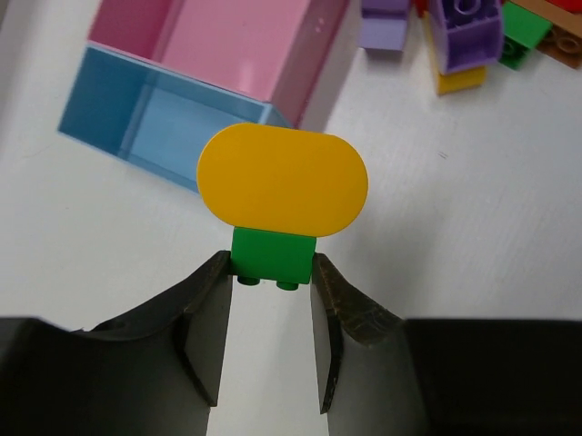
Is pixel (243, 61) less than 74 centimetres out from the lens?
yes
